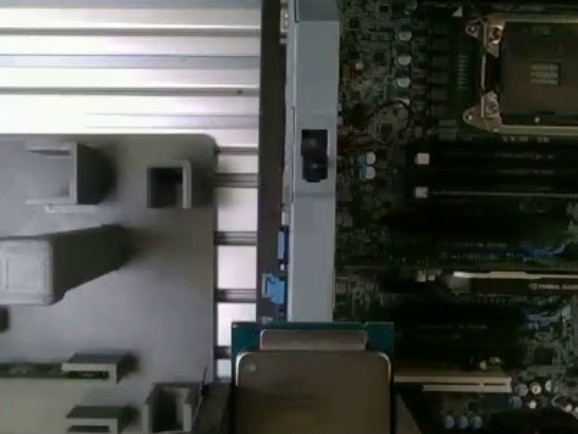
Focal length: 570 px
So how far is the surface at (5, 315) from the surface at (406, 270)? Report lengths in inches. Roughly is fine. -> ~11 inches
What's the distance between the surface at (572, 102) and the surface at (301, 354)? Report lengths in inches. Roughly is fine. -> Best guess: 12 inches.
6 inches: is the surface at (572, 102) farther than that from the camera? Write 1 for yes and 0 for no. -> 1
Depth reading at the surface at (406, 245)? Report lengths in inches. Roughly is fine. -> Its depth is about 15 inches.
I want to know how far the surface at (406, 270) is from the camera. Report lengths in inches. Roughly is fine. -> Roughly 14 inches from the viewpoint.
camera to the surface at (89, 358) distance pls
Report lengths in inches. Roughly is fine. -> Roughly 15 inches from the viewpoint.
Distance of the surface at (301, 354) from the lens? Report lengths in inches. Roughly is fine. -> That's 6 inches.
